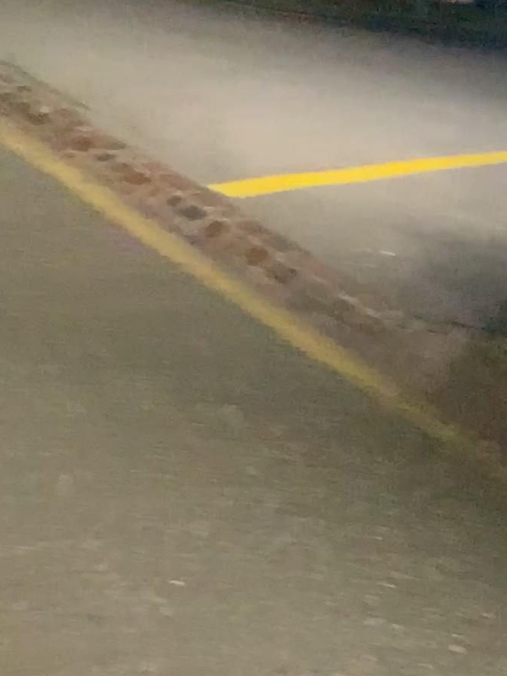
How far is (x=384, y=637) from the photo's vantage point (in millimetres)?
2454

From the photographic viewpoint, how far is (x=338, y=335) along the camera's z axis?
4.02m

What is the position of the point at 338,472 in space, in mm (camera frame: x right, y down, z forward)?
(220, 347, 3119)

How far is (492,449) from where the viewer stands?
339 centimetres

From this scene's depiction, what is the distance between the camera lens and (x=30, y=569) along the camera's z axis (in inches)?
97.7

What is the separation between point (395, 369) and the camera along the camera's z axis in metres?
3.83

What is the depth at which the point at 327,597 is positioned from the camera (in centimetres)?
256

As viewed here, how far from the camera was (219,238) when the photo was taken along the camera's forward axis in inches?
184

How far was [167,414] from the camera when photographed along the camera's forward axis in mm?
3264

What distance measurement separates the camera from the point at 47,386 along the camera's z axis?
3298mm
